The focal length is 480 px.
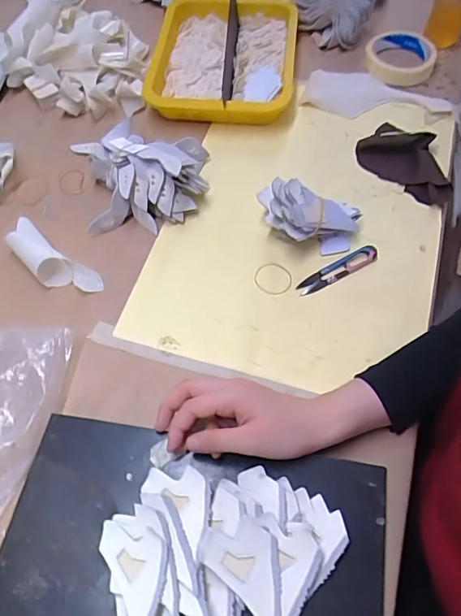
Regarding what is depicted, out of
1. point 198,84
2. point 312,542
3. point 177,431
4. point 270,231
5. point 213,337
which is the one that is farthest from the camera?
point 198,84

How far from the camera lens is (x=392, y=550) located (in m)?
0.40

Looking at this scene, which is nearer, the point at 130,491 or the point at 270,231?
the point at 130,491

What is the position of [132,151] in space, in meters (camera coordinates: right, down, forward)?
(-0.114, -0.182, 0.558)

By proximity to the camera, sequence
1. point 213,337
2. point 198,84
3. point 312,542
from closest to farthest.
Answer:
point 312,542 < point 213,337 < point 198,84

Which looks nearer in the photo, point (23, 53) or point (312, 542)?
point (312, 542)

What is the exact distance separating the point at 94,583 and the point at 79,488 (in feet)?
0.24

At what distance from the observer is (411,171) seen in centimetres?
59.0

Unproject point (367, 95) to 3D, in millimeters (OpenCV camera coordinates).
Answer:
(189, -294, 662)

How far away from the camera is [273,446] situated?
388 millimetres

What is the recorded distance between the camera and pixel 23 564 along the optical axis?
0.38m

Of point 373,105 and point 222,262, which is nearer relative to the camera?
point 222,262

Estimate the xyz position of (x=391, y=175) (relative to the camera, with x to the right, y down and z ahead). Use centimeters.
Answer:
(20.0, -16.5, 59.4)

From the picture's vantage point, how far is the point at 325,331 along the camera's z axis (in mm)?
501

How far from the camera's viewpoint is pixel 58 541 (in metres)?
0.39

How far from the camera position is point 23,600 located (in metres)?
0.37

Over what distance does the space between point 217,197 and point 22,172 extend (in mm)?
259

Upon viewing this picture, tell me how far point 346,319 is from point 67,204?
1.204ft

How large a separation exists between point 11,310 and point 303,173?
0.38 m

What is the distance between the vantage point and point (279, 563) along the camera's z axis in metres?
0.37

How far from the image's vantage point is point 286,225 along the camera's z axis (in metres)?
0.52

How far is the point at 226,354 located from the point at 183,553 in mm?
189

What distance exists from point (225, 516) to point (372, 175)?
433 mm
